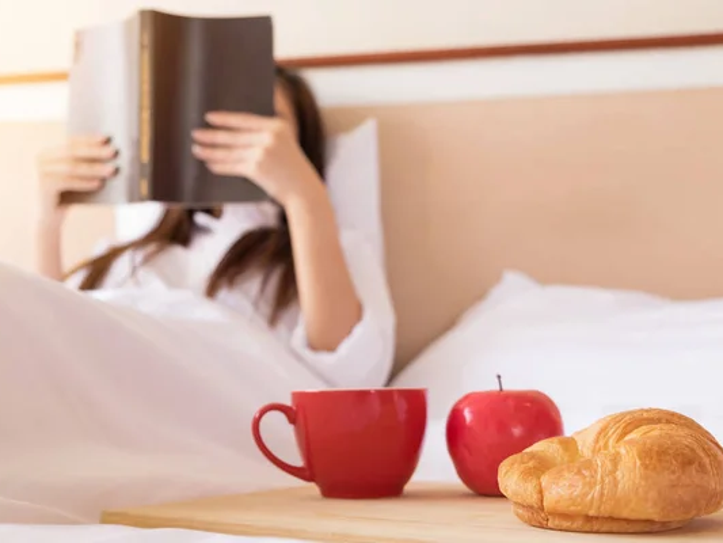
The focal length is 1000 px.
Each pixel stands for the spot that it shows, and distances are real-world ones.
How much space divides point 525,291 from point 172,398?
0.61m

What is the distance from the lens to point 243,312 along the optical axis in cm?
129

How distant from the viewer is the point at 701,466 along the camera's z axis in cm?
49

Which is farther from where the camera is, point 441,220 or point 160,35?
point 441,220

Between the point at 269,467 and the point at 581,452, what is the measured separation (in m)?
0.36

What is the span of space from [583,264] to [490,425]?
74 centimetres

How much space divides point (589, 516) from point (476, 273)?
0.92 meters

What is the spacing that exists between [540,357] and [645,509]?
2.02ft

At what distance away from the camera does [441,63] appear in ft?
4.79

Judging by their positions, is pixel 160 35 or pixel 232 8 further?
pixel 232 8

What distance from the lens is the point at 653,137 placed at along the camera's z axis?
4.45 ft

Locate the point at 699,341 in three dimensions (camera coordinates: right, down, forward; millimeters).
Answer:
(345, 71, 1018)

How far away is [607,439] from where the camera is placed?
52cm

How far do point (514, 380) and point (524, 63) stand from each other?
1.77 ft

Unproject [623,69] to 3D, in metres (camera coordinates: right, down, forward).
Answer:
(0.36, -0.28, 1.39)

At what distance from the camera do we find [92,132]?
123 centimetres

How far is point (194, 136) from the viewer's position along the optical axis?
1.18 meters

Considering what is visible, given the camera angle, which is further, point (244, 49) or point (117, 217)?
point (117, 217)

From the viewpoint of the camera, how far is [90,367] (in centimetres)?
78

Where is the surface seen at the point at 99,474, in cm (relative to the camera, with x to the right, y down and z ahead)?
(-17, 13, 66)

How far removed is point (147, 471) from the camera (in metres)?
0.69
